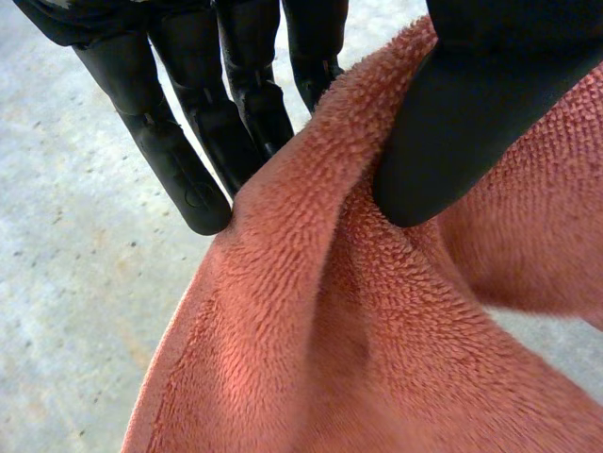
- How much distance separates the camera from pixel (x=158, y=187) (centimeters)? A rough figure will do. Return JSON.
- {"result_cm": 60}
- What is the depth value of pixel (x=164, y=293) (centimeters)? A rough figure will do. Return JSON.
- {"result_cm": 54}
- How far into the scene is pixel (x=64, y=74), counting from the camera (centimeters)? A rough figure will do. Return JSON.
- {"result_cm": 70}
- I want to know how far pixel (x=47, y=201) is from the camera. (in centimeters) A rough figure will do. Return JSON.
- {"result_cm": 60}
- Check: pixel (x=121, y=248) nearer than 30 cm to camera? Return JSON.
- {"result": false}
